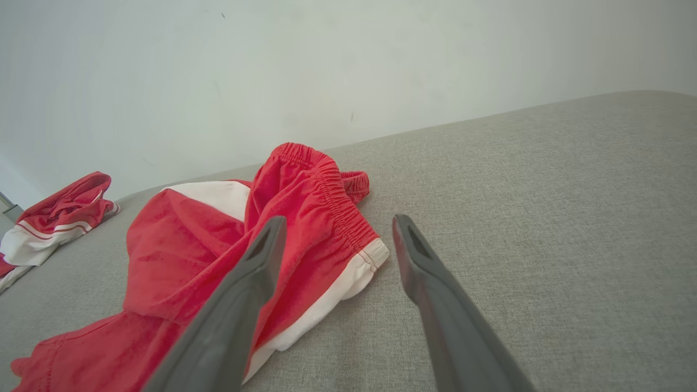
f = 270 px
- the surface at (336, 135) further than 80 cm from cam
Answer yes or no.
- No
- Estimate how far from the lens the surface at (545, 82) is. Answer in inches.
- Close to 19.0 in.
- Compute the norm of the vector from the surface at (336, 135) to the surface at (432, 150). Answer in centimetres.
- About 33.1 cm apart.
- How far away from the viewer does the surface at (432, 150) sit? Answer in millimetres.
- The depth is 325 mm.
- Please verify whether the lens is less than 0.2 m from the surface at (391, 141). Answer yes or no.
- No
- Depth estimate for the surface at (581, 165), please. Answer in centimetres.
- Estimated at 23.1 cm.
